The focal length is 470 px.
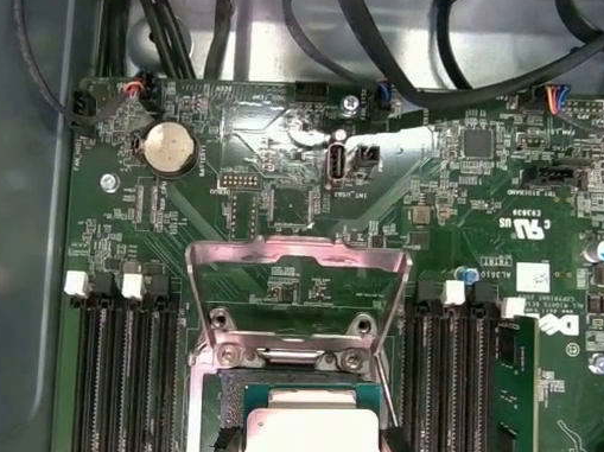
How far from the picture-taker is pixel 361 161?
0.185 metres

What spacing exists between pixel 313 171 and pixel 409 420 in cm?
10.4

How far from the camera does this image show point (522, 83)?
188 millimetres

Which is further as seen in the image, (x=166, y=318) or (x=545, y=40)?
(x=545, y=40)

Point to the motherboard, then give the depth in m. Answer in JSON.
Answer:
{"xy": [264, 196], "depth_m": 0.189}

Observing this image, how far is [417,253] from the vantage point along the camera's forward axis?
188 millimetres

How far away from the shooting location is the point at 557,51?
21.5 centimetres

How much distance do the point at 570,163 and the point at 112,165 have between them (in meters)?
0.184

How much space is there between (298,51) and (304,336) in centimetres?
12.4

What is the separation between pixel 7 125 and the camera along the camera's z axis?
0.490 ft

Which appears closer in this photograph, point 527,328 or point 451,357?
point 527,328

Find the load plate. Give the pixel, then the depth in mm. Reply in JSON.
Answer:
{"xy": [298, 269], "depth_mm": 186}

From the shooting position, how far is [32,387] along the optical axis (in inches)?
6.50

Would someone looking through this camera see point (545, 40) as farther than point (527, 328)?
Yes

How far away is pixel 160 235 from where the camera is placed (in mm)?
185

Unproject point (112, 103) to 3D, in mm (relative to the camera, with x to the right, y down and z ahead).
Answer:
(-71, -46, 175)

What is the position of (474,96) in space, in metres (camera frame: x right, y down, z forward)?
(0.066, -0.050, 0.186)

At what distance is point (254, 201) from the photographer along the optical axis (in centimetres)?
18.9

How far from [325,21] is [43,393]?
0.193 meters
